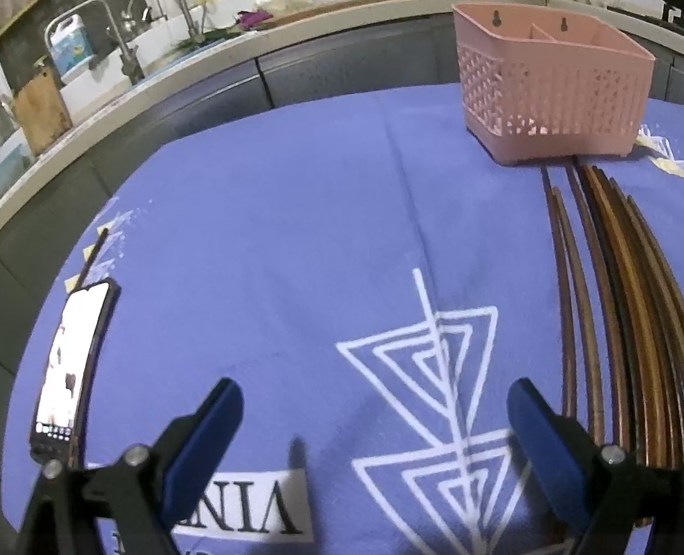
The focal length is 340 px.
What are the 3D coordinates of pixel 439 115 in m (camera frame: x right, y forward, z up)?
(0.095, 0.309, 0.165)

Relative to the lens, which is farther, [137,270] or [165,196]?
[165,196]

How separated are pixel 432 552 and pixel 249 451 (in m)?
0.095

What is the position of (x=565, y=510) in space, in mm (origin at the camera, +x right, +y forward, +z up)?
(53, 56, -57)

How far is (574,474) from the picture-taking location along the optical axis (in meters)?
0.057

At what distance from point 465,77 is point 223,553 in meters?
0.354

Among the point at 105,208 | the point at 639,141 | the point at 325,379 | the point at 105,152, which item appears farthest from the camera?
the point at 105,152

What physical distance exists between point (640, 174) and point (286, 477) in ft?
1.111

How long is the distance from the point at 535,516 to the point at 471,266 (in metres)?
0.135

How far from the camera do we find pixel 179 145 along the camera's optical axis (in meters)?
0.462

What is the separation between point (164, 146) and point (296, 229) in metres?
0.406

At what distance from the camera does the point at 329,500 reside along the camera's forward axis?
0.410 feet

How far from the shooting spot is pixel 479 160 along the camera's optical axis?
9.62 inches

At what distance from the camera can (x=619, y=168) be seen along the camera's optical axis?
208 mm

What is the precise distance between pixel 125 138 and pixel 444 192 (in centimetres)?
60.4

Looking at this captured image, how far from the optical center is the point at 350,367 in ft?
0.530

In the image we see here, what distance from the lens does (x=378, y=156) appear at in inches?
10.89

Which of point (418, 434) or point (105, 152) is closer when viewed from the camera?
point (418, 434)

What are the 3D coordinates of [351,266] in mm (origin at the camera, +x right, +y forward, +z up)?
(6, 202, 7)

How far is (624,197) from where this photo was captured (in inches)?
7.11

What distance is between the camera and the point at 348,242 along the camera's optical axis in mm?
216

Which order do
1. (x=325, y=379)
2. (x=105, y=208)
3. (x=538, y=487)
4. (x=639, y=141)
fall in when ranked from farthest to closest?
1. (x=105, y=208)
2. (x=639, y=141)
3. (x=325, y=379)
4. (x=538, y=487)

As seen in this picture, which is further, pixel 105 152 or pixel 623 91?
pixel 105 152
